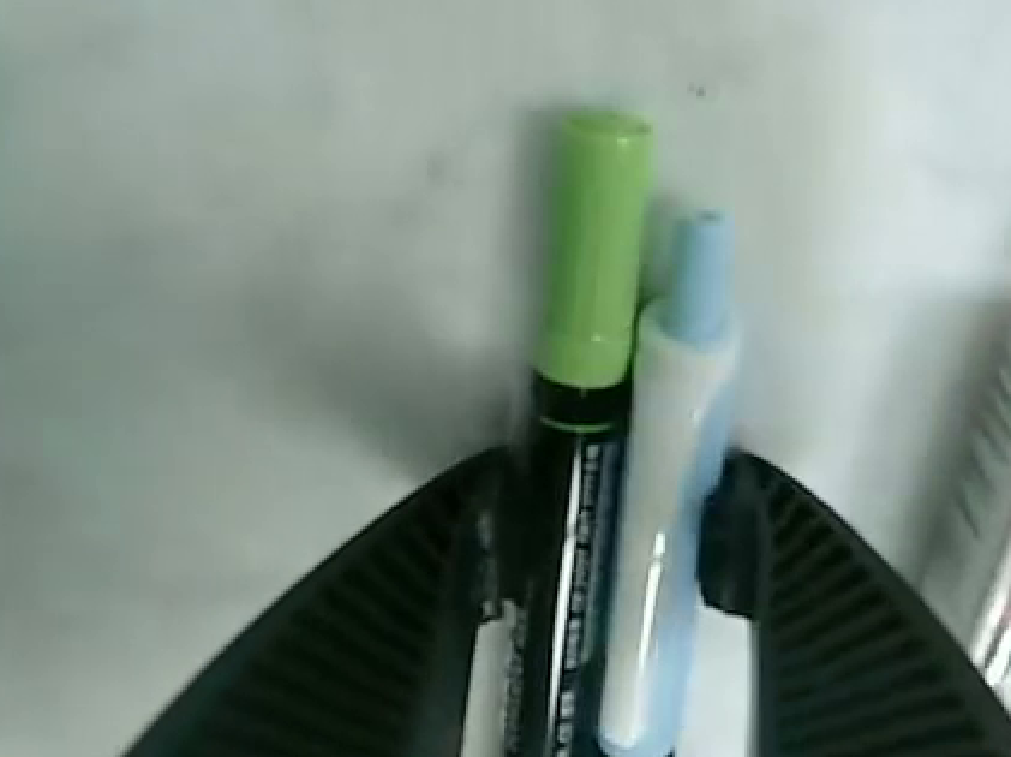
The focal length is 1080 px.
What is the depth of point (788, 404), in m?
0.154
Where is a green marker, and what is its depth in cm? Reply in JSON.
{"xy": [558, 520], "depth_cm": 15.0}
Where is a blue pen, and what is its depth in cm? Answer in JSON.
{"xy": [685, 335], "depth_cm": 13.9}
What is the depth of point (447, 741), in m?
0.103
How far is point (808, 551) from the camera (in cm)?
11.9
